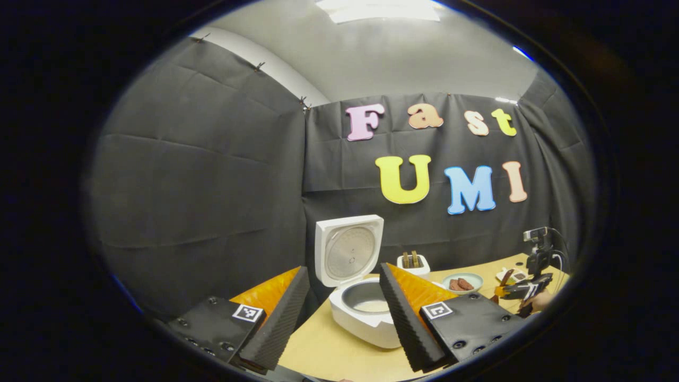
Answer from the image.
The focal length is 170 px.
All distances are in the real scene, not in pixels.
Q: Let me check the distance from the spot at pixel [356, 280] to the spot at pixel [418, 129]. Use a full sentence.
A: From the spot at pixel [356, 280] to the spot at pixel [418, 129] it is 1121 millimetres.
Q: The spot at pixel [440, 145] and the white rice cooker near [364, 312]: which one is nearer to the camera? Use a full sentence.
A: The spot at pixel [440, 145] and the white rice cooker near [364, 312] differ in depth, and the closer of them is the white rice cooker near [364, 312].
Q: At what distance from the camera does the spot at pixel [331, 154] appear? Use a full sentence.
A: The depth of the spot at pixel [331, 154] is 1240 millimetres.
Q: The spot at pixel [278, 100] nearer to the lens than the spot at pixel [356, 280]? Reply YES or NO.
A: NO
Q: Does the spot at pixel [466, 226] appear closer to the camera than the spot at pixel [418, 129] in this picture? Reply YES or NO.
A: YES
Q: So how far away from us is the spot at pixel [290, 193] in this picture? Use a full sentence.
A: The camera is separated from the spot at pixel [290, 193] by 1121 millimetres.
Q: Give the 3D distance separating the white rice cooker near [364, 312] and the spot at pixel [331, 154]. Use a full sentence.
A: A string stretched from the white rice cooker near [364, 312] to the spot at pixel [331, 154] would measure 1135 millimetres.
